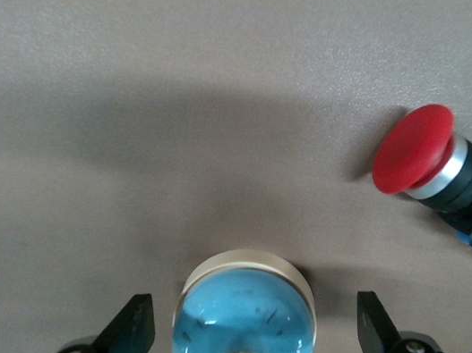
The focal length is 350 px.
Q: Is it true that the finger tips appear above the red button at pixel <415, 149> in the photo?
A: No
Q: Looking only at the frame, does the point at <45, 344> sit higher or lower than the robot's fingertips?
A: Lower
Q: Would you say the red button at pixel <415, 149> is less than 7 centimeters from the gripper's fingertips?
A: No
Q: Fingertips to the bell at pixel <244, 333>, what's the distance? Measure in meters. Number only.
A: 0.04
